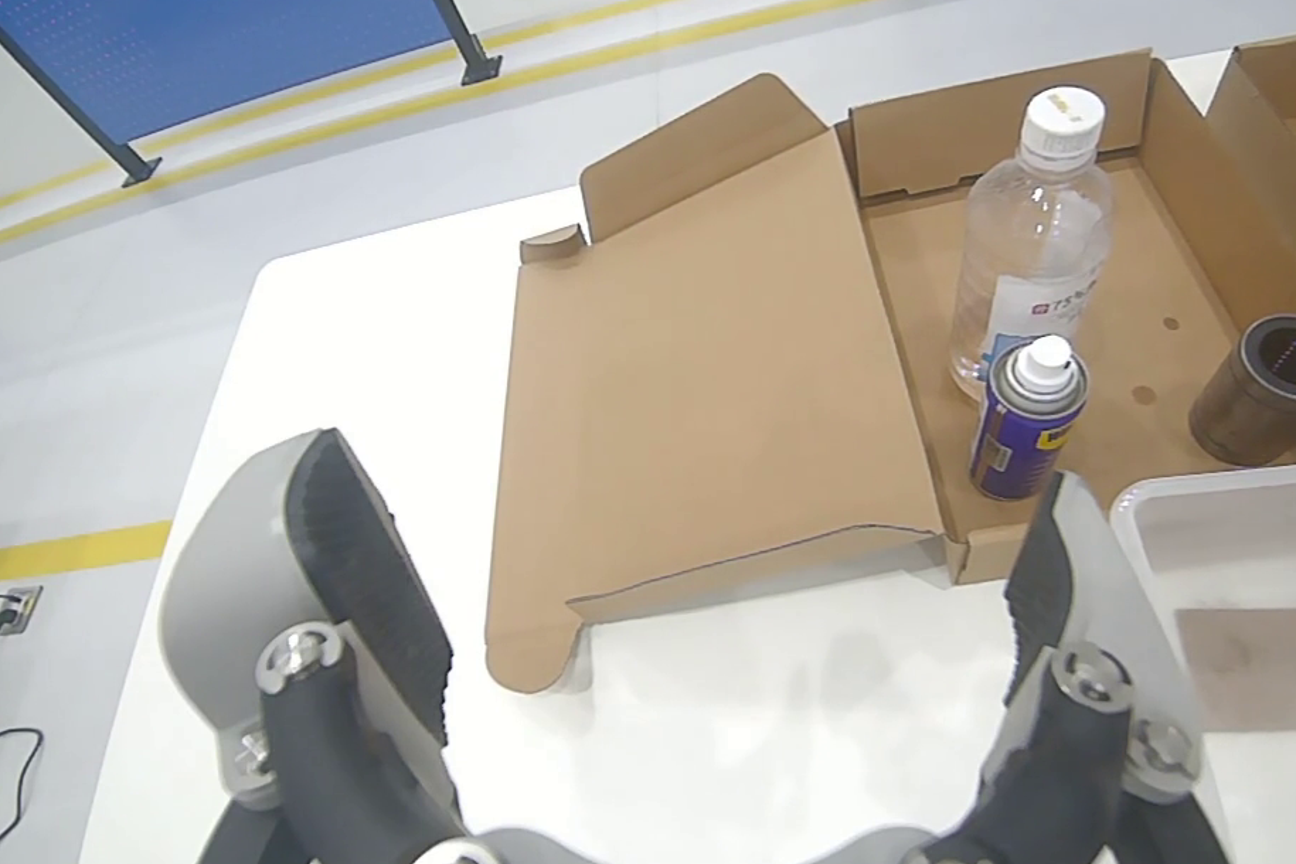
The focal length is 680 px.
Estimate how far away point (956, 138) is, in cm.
47.5
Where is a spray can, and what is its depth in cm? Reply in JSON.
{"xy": [1027, 412], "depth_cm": 30.5}
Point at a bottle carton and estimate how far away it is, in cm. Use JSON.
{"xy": [885, 143], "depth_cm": 47.6}
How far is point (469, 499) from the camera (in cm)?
46.0
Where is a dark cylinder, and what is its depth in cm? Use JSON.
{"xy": [1275, 383], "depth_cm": 30.9}
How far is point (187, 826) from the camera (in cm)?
39.0
